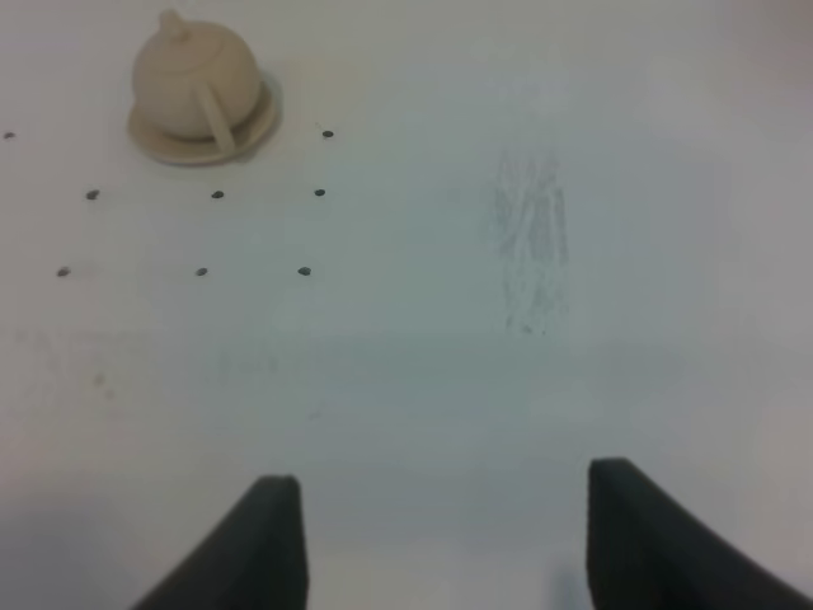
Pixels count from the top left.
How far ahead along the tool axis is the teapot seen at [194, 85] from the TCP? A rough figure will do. Roughly 43 cm.
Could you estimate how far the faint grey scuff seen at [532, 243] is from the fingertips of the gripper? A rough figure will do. Roughly 39 cm.
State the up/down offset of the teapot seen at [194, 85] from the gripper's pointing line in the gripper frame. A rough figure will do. 1 cm up.
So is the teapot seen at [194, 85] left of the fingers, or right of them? Left.
